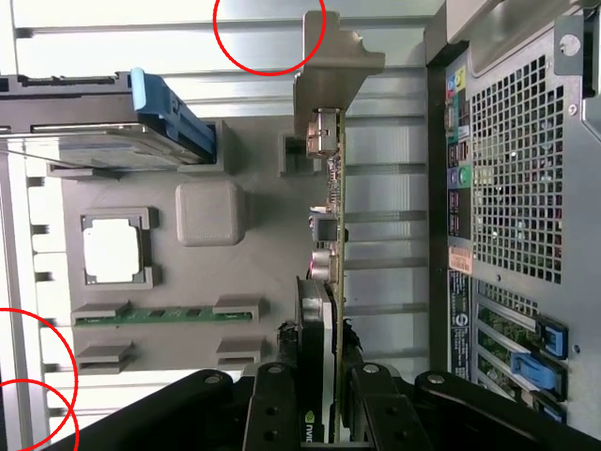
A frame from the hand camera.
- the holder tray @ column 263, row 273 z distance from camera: 0.305 metres.
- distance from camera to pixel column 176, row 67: 0.300 metres.
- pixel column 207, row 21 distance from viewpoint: 0.297 metres.
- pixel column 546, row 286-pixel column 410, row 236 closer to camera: Pixel column 546, row 286.
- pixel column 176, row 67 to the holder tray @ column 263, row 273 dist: 0.182 metres.
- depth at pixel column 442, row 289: 0.298 metres.
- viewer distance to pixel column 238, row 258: 0.304 metres.
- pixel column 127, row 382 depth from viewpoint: 0.315 metres.
